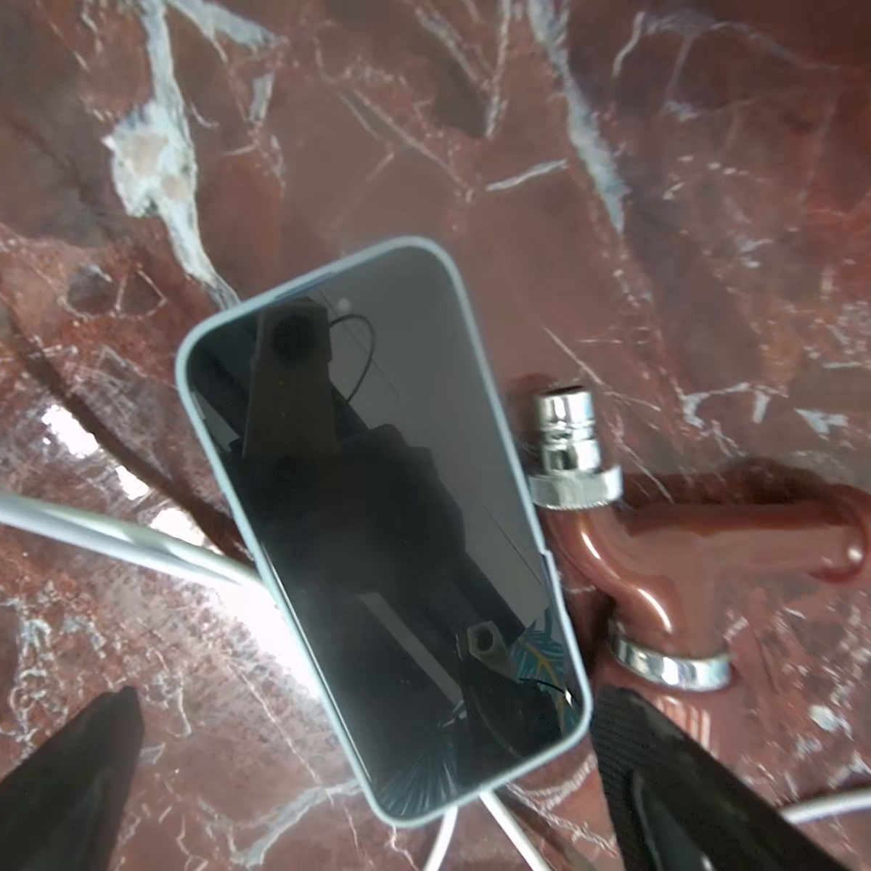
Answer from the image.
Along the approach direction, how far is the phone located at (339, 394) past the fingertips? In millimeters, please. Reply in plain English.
It's 52 millimetres.
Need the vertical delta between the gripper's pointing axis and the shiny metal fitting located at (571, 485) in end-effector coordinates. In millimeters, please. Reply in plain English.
That's 19 millimetres up, gripper frame.
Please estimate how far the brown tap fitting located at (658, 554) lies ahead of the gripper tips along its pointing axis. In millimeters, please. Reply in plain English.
Close to 41 millimetres.
